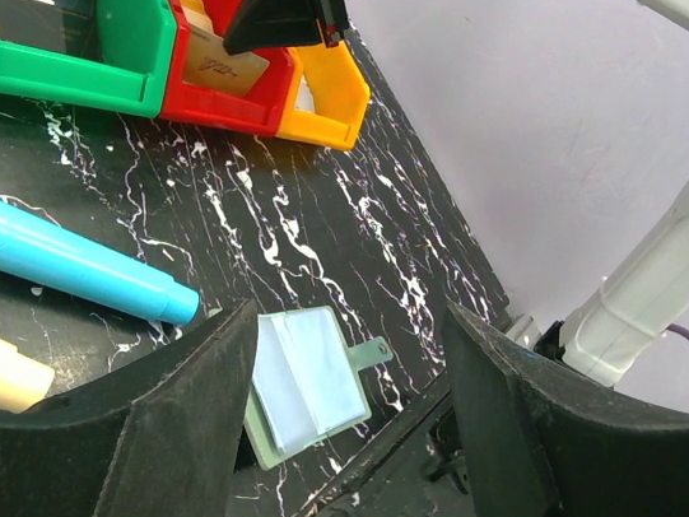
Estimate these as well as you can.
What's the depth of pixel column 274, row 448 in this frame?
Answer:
Pixel column 274, row 448 sits about 30.5 centimeters away.
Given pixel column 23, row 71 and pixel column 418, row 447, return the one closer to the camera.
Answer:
I'd say pixel column 23, row 71.
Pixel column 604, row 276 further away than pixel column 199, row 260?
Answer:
yes
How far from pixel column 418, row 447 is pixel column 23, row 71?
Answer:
About 42.3 centimeters.
